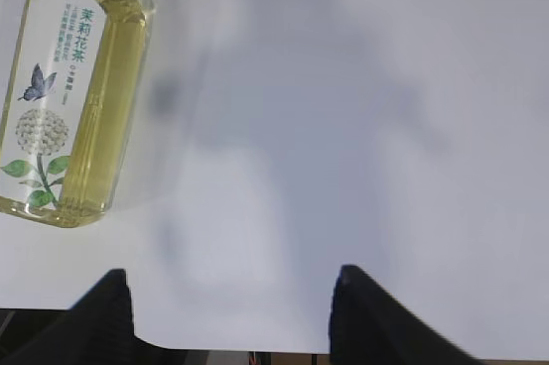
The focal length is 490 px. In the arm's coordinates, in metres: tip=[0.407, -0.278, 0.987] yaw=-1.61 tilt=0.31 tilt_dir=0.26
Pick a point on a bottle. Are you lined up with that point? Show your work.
Bottle: at (63, 138)
Spot straight below the gripper: (251, 179)
Error right in the image ≈ -0.099 m
Error up in the image ≈ 0.029 m
Image right, in the arm's axes = (cos(yaw), sin(yaw)) = (cos(-1.61), sin(-1.61)) = (-0.039, -0.999)
Image up, in the arm's axes = (-sin(yaw), cos(yaw)) = (0.999, -0.039)
Move = error right × image right + error up × image up = -0.099 × (-0.039, -0.999) + 0.029 × (0.999, -0.039) = (0.033, 0.098) m
Goal = tip + move = (0.407, -0.278) + (0.033, 0.098) = (0.440, -0.180) m
Distance to move = √(0.033² + 0.098²) = 0.103 m
Lined up (within 0.02 m)? 0.103 ≥ 0.02, so no
